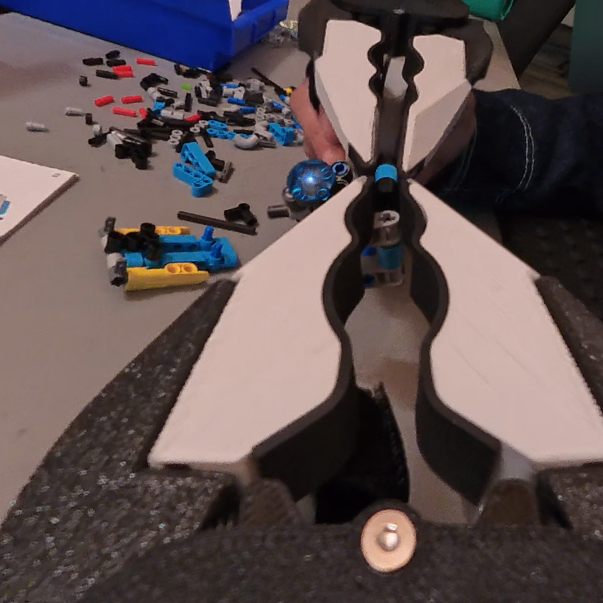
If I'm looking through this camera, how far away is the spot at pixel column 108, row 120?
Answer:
0.380 m
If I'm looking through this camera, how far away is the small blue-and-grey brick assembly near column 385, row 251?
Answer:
0.141 m
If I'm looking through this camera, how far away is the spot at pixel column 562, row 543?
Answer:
0.051 m
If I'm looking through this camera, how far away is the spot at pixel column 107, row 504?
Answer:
0.069 m
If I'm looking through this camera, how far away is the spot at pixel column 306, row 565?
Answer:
0.055 m
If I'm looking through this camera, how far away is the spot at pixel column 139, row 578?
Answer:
0.058 m
